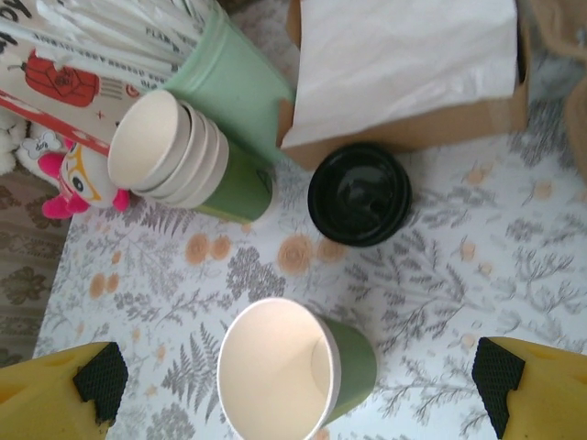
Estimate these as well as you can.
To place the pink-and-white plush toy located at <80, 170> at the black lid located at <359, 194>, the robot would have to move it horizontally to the right in the image.
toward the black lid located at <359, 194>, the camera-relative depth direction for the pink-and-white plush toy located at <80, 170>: closer
